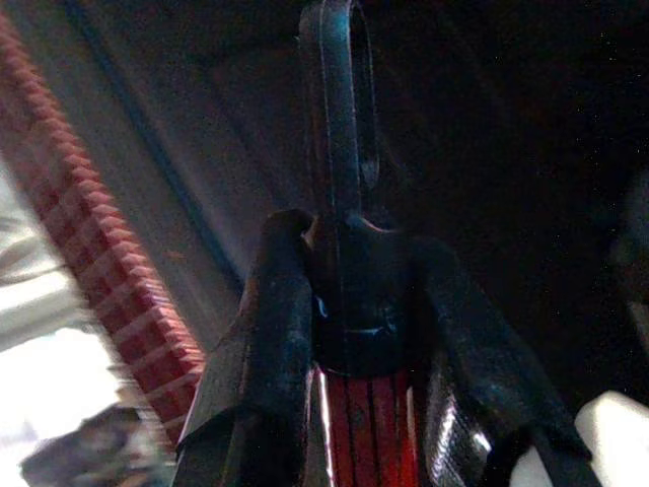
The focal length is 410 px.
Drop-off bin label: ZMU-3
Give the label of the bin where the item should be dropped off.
ZMU-3

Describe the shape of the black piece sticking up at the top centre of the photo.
It is a long, narrow loop with a rounded top.

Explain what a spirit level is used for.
A spirit level is used to check whether a surface is perfectly horizontal or vertical.

What is the depth value of pixel <361, 440>? I need it in cm. Tell me briefly.
The range from the camera to pixel <361, 440> is 8.2 cm.

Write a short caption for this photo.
Dark gripper holding a red and black object

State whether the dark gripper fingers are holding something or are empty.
They are holding something between them.

